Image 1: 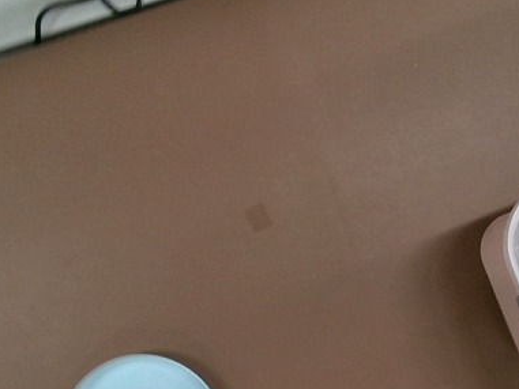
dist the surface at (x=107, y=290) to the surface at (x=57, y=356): 0.095 meters
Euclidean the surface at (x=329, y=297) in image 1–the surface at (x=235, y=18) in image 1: 0.354 meters
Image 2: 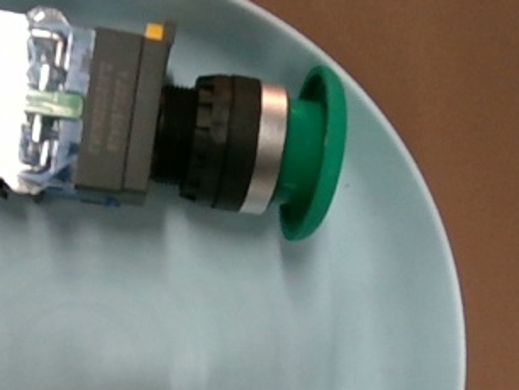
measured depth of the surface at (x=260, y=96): 0.143 meters
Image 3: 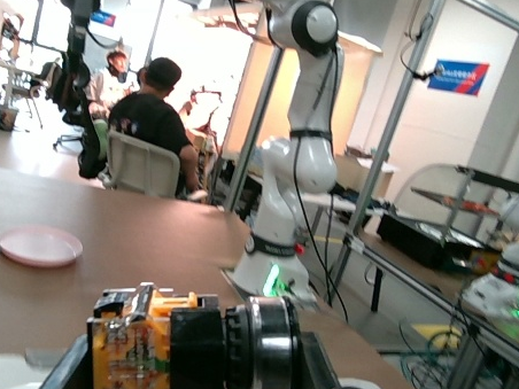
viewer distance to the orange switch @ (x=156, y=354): 0.137 meters
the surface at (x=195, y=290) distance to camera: 1.072 meters
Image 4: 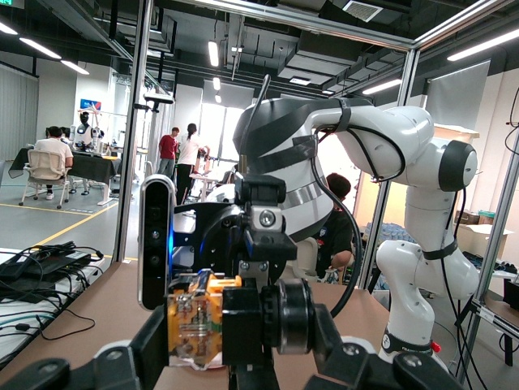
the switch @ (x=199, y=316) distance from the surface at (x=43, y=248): 1.367 meters
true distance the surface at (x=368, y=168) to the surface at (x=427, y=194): 0.198 meters
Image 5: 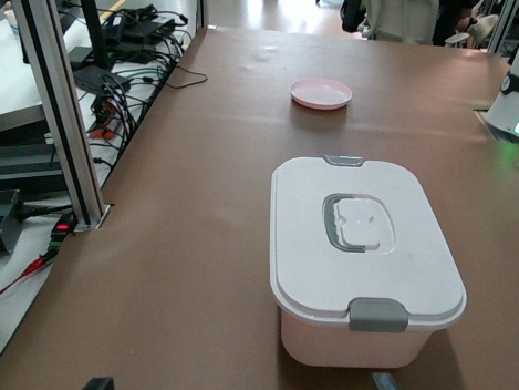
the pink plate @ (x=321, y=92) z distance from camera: 1.278 meters
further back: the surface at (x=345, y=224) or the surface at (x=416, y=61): the surface at (x=416, y=61)
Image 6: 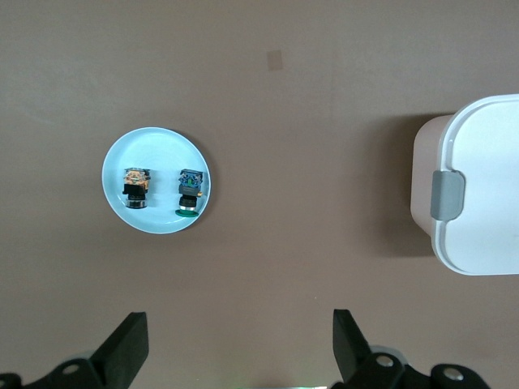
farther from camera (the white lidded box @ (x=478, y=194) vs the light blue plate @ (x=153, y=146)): the light blue plate
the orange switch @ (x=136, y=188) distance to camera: 0.521 meters
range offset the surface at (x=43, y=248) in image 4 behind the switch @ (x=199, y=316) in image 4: 1.081 meters
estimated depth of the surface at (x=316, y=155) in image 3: 1.044 meters
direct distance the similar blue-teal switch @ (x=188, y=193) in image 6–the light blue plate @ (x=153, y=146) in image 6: 0.102 meters
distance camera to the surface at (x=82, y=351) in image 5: 0.583 meters
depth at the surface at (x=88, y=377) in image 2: 0.155 meters
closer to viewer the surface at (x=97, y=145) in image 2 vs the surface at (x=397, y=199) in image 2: the surface at (x=97, y=145) in image 2
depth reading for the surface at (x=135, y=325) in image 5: 0.622 meters
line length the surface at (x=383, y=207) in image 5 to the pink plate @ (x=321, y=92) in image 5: 0.739 meters
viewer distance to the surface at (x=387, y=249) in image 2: 0.167 meters
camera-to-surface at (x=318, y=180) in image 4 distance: 0.428 meters
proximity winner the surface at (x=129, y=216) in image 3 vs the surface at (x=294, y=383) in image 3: the surface at (x=294, y=383) in image 3
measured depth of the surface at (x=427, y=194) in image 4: 0.693 meters
